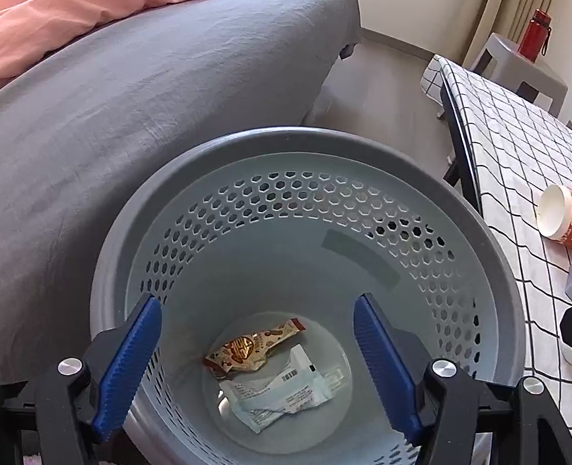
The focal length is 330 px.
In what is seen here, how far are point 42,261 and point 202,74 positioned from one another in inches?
8.96

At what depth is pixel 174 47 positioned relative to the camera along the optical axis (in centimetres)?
29.4

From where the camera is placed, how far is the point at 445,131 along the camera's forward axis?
4.256 ft

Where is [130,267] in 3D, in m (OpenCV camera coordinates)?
(-0.087, 0.020, 0.173)

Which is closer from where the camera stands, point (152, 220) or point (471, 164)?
point (152, 220)

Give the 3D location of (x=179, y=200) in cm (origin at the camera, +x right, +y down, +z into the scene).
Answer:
(-7.2, -2.2, 21.6)

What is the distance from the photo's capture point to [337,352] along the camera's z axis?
1.273 feet

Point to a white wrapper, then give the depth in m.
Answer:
(283, 390), 0.337 m

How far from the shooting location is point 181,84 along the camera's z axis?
0.27 meters

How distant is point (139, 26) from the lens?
0.30m

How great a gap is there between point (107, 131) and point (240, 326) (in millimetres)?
283

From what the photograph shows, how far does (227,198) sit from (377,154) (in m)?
0.12

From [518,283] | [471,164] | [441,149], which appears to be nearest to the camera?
[518,283]

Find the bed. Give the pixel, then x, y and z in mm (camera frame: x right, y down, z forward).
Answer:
(94,114), at (-148, -92, 216)

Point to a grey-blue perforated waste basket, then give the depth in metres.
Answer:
(310, 138), 0.253 metres

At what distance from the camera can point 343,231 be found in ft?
1.04

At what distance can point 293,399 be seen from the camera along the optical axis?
0.34m

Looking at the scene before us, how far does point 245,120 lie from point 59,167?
230mm

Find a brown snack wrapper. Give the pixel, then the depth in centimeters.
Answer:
[250, 349], 38.2 centimeters

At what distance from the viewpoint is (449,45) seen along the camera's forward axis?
1.50 meters

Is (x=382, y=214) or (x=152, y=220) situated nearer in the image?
(x=152, y=220)
